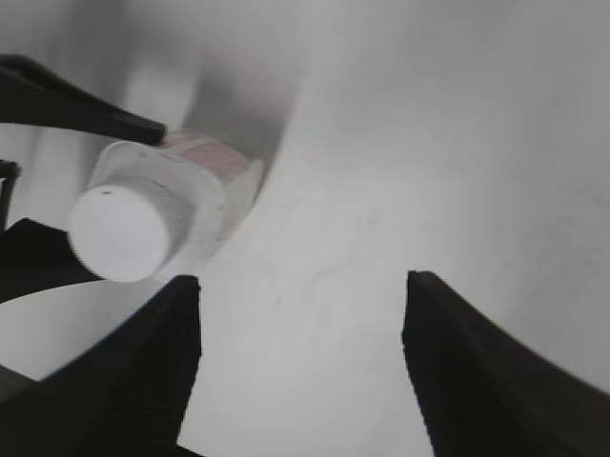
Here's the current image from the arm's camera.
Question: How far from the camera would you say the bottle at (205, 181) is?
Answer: 195mm

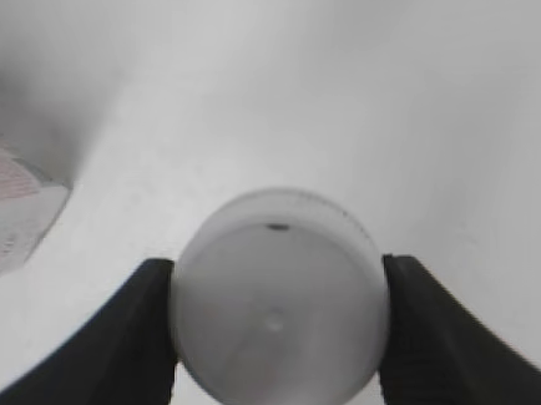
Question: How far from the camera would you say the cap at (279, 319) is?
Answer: 100mm

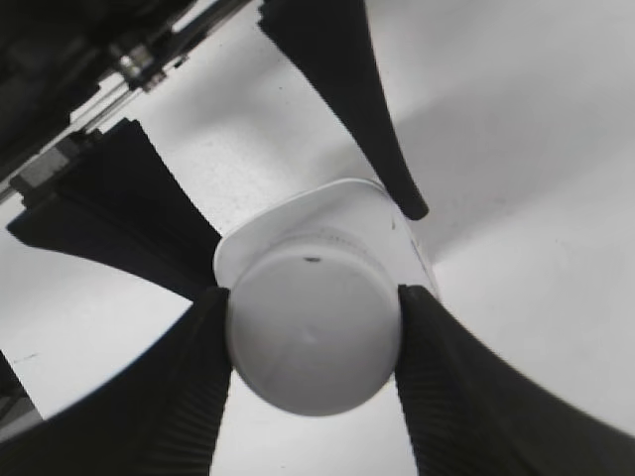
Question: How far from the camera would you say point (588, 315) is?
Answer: 227mm

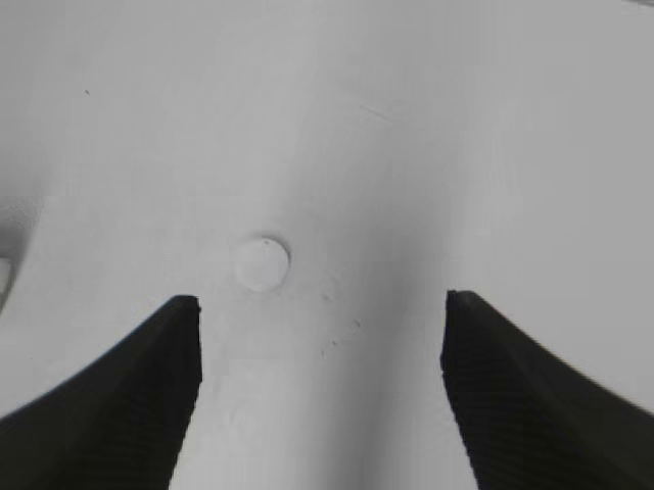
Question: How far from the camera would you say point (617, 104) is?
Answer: 402mm

